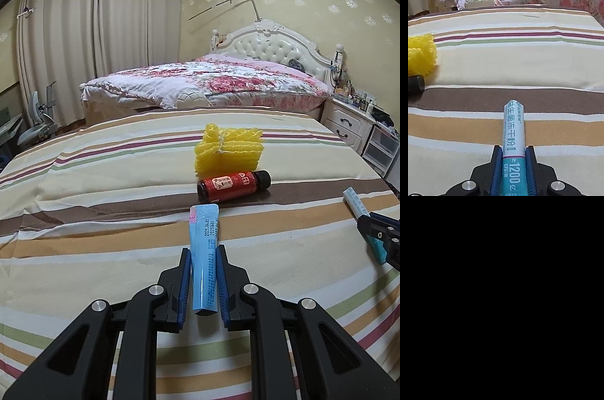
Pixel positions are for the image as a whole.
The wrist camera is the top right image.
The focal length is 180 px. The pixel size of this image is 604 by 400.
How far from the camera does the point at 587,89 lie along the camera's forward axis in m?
0.166

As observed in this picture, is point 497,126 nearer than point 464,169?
No

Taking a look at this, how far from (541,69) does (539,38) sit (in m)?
0.075

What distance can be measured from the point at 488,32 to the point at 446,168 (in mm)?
215

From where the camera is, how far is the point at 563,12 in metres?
0.323

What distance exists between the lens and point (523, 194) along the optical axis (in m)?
0.088

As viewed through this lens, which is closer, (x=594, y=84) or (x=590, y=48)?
(x=594, y=84)

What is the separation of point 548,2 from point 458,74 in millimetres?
574

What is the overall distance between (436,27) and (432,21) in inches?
1.78

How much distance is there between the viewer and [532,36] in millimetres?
249

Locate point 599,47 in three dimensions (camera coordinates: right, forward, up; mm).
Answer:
(131, 222, 74)

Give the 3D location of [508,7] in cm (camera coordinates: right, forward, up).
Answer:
(0.4, 35.7, 19.7)

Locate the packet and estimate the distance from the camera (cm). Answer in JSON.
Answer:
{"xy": [513, 164], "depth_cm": 10.0}

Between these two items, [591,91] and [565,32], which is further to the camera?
[565,32]

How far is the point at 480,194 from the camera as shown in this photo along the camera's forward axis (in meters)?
0.068

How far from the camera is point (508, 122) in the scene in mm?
133

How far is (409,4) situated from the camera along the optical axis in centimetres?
217.3

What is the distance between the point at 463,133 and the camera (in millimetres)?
144
